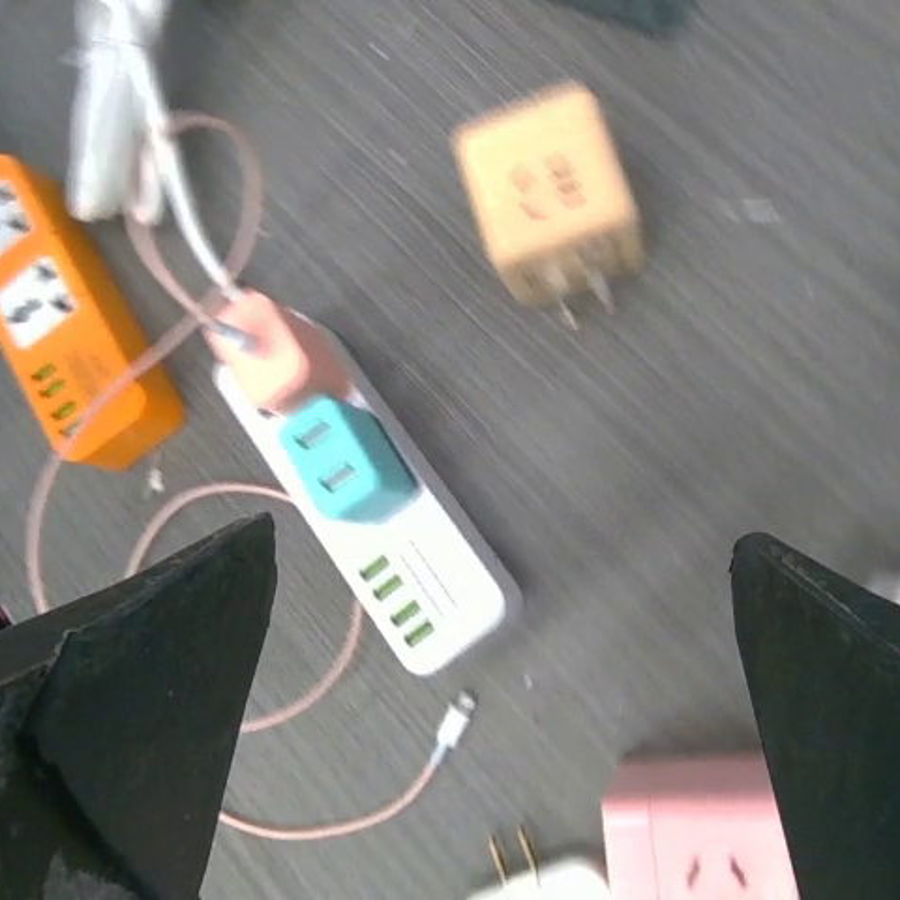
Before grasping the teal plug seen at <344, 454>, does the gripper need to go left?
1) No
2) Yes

2

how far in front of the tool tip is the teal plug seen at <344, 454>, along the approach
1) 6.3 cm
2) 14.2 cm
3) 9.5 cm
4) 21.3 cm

3

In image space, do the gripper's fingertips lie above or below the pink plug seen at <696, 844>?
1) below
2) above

2

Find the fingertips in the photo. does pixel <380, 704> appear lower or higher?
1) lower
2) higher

1

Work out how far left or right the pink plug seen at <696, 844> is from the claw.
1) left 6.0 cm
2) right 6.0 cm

2

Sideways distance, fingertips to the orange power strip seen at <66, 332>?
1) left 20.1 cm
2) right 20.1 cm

1

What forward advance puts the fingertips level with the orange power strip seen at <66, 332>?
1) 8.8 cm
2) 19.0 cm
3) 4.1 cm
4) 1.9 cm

2

